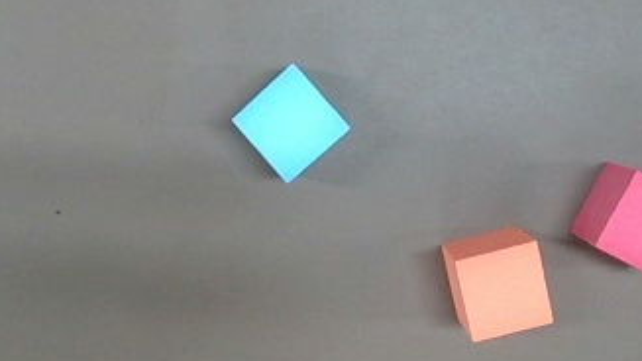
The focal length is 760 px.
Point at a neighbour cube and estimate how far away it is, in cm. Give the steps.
Location: (497, 281)
Endpoints: (485, 233), (510, 332)
Span in the image = sqrt((510 - 485)^2 + (332 - 233)^2) = 102 px
Physical span: about 7.5 cm
Distance = focal length * physical span / span in the image = 760 * 7.5 / 102 = 55.9 cm
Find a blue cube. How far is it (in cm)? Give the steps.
Location: (289, 122)
Endpoints: (261, 90), (319, 156)
Span in the image = sqrt((319 - 261)^2 + (156 - 90)^2) = 88 px
Physical span: about 6.1 cm
Distance = focal length * physical span / span in the image = 760 * 6.1 / 88 = 52.7 cm
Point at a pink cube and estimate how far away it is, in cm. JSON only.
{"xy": [633, 216], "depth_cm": 53.9}
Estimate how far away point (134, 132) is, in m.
0.58
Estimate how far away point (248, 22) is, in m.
0.58
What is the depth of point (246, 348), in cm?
60.6
